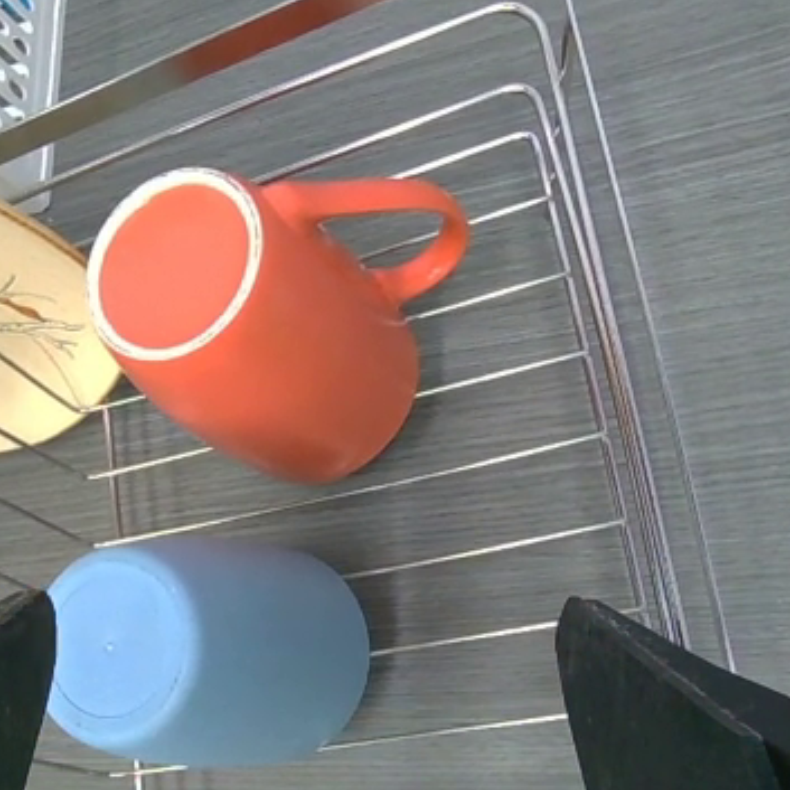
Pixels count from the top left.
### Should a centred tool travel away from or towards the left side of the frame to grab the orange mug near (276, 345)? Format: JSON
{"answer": "towards"}

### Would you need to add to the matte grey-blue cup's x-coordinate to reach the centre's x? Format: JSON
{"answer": "yes"}

